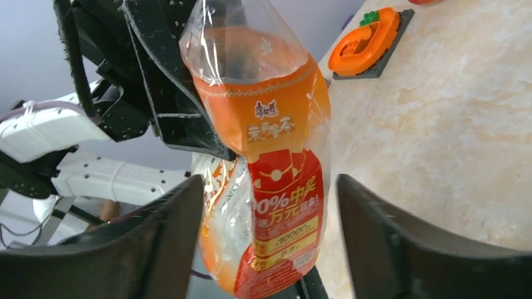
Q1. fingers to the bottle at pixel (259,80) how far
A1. 54 mm

